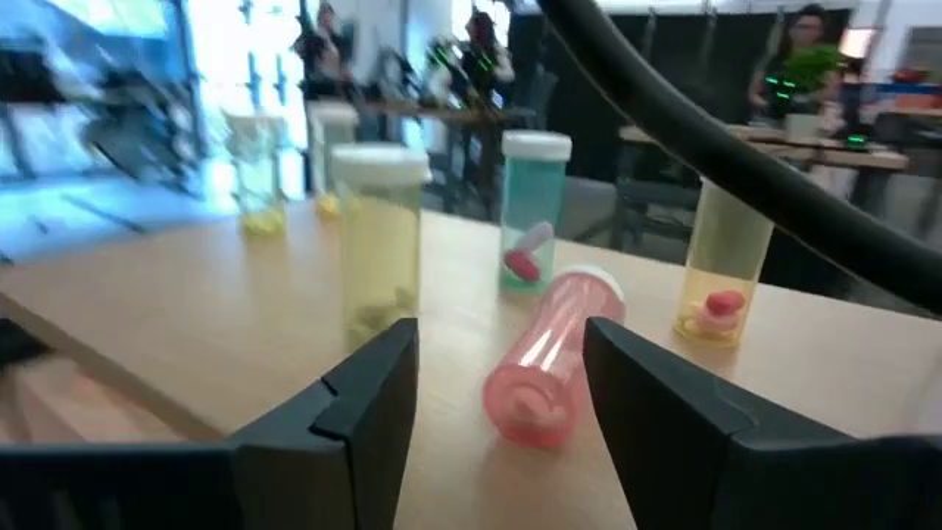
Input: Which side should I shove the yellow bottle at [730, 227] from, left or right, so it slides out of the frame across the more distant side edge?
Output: right
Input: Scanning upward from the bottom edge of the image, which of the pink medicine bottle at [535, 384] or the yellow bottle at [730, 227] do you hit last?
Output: the yellow bottle
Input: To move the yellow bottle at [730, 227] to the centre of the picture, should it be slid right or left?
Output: left
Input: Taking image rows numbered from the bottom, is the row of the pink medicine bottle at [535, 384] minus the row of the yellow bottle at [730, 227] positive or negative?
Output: negative
